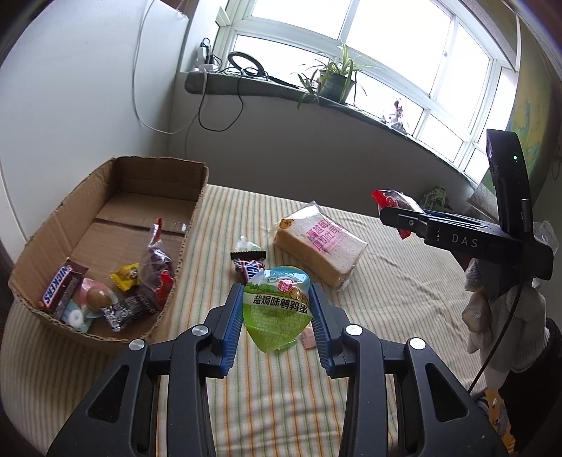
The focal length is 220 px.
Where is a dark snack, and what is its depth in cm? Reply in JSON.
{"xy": [248, 262], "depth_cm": 24.1}
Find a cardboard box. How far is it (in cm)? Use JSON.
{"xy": [100, 226], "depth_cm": 21.6}
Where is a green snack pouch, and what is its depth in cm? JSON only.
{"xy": [276, 302], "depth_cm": 10.4}
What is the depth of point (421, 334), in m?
0.224
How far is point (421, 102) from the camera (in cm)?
118.4
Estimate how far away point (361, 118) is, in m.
0.639
